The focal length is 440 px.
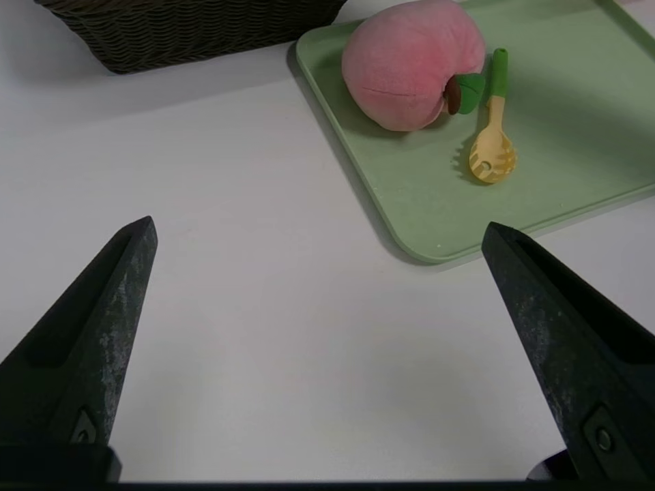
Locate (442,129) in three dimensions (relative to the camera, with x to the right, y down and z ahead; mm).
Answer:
(103, -105, 410)

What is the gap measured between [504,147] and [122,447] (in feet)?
1.22

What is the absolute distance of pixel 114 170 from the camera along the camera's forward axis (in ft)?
1.12

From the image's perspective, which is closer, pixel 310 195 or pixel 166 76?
pixel 310 195

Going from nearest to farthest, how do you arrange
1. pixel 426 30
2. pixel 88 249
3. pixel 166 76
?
pixel 88 249 < pixel 426 30 < pixel 166 76

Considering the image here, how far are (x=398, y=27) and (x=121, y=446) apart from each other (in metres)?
0.35

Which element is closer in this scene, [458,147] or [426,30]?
[426,30]

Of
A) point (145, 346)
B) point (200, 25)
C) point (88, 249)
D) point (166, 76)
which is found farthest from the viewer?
point (166, 76)

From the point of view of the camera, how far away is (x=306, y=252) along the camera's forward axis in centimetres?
33.6

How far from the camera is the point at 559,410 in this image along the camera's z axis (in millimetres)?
98

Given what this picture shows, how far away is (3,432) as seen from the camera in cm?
5.9

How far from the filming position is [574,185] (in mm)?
403

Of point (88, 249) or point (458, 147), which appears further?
point (458, 147)

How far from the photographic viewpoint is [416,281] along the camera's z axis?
0.34m

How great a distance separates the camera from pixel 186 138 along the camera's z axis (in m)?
0.37

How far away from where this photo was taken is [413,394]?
0.30 meters

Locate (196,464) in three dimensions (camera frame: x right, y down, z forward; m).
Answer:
(-0.080, 0.134, 0.259)

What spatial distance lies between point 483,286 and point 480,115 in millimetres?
173

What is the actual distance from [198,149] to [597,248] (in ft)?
1.11

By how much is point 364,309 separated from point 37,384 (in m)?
0.27

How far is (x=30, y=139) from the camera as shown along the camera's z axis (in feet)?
1.13

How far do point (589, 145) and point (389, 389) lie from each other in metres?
0.30

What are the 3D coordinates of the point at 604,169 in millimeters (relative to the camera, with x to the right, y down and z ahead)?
(246, -68, 416)
